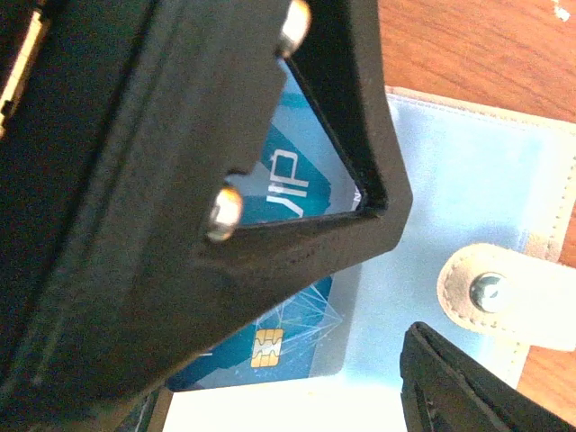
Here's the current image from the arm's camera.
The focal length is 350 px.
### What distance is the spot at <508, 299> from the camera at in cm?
About 9.6 cm from the camera.

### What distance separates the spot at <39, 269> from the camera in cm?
About 2.4 cm from the camera.

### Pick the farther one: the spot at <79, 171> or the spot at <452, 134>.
The spot at <452, 134> is farther.

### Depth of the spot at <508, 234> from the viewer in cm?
Around 10.9 cm.

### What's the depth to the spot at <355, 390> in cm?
The depth is 11.4 cm.

